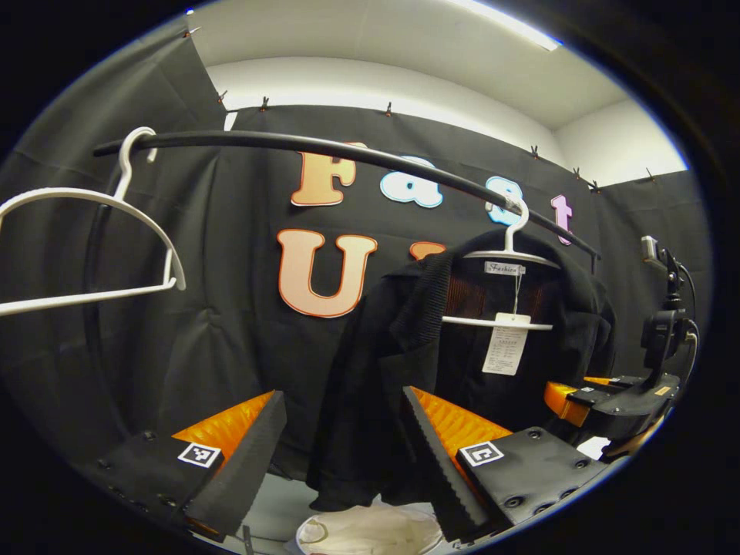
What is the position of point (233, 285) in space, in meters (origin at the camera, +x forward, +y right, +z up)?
(0.749, -0.465, -0.030)

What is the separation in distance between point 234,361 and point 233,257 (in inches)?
16.44

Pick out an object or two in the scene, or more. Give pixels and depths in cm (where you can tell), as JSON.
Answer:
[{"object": "white hamper", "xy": [367, 532]}, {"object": "rail", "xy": [313, 148], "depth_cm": 19.0}, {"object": "empty white hanger", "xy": [74, 247]}, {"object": "jacket", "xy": [405, 347], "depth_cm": 26.8}]

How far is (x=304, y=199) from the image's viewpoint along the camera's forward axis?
787 mm

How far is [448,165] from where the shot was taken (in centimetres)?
88.9

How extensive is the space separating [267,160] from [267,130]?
0.28 meters

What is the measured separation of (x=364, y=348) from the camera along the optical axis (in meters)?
0.30

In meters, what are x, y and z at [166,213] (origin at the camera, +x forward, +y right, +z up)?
(0.516, -0.585, 0.219)

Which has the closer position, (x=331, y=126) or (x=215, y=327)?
(x=215, y=327)

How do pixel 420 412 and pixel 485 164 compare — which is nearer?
pixel 420 412

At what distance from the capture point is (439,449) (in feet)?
0.24

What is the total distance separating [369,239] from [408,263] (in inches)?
6.03

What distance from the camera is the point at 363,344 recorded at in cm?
30.7

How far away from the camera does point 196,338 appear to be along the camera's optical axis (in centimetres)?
63.5

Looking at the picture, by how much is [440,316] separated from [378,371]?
112 millimetres

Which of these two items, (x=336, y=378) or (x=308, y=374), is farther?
(x=308, y=374)

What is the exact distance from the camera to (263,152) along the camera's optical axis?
2.557 feet

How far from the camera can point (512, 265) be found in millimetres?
269
